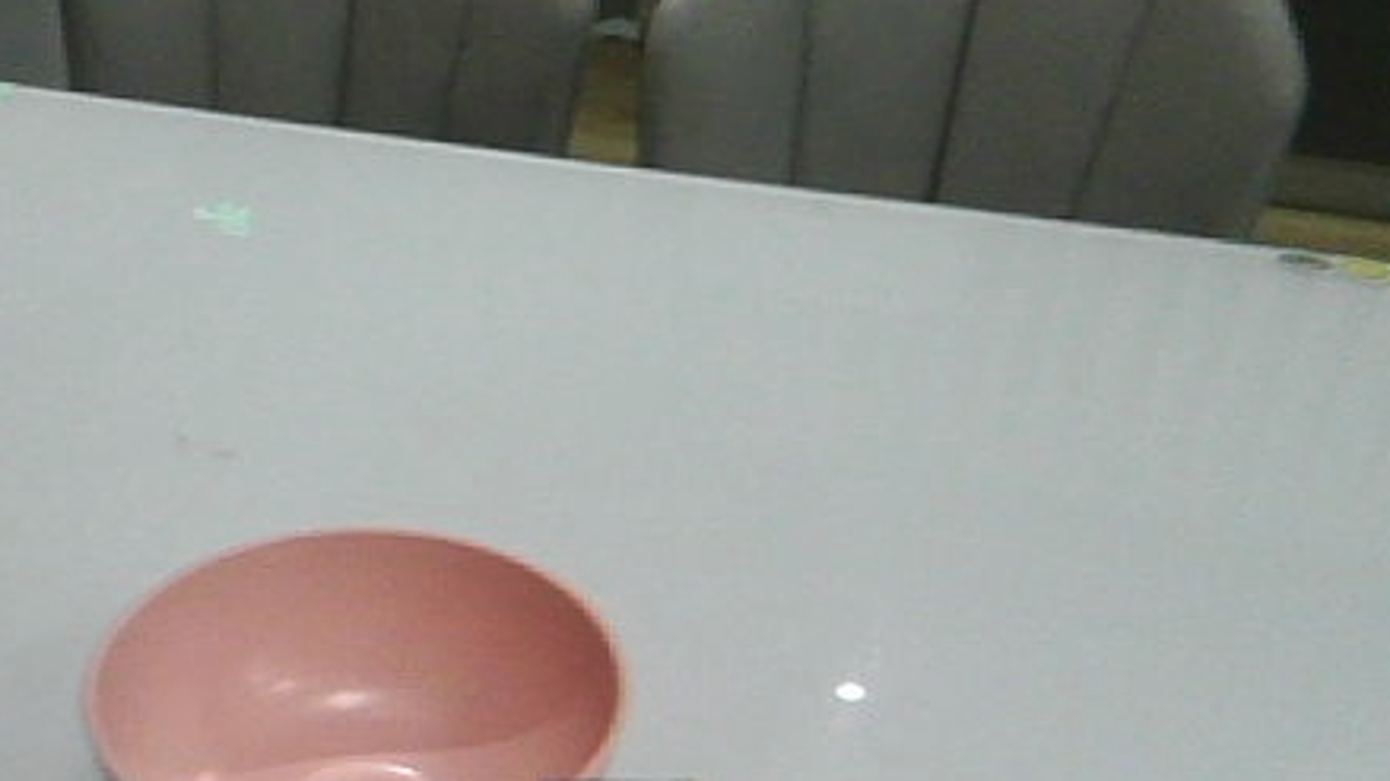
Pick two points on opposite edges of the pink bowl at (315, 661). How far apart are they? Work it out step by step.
True span ≈ 13.0 cm
Edges: (100, 747), (620, 682)
Apparent span = sqrt((620 - 100)^2 + (747 - 682)^2) = 524 px
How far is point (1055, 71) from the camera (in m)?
1.161
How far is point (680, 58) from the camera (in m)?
1.164
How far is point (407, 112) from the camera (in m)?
1.336
